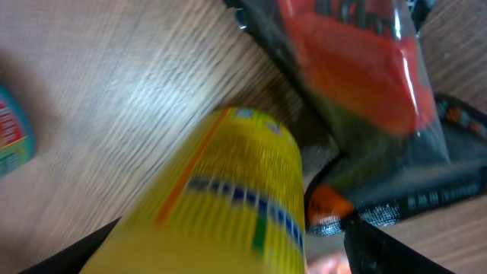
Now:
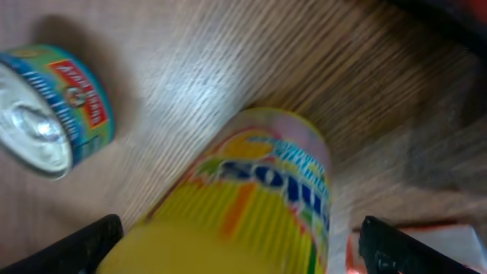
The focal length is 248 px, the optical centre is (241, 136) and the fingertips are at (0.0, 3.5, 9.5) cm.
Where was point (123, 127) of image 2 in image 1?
[43, 143]
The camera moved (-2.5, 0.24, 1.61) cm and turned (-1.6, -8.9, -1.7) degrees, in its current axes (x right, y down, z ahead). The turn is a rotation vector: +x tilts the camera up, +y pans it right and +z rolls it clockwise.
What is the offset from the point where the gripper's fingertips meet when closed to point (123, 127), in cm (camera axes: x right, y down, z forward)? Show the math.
Same point in image 1: (43, 143)
Lens distortion: small, but the point shifts too little to triangulate reliably
Depth ≈ 15.6 cm
Right of the camera = (x − centre x) × depth ÷ focal length = (123 − 241) × 15.6 ÷ 248 = -7.4 cm
Down from the camera = (y − centre y) × depth ÷ focal length = (127 − 136) × 15.6 ÷ 248 = -0.6 cm
Offset = (right, down, depth) − fingertips = (-7.4, -0.6, 15.6) − (0.0, 3.5, 9.5) = (-7.4, -4.1, 6.1) cm
Is that point where the fingertips would close? no
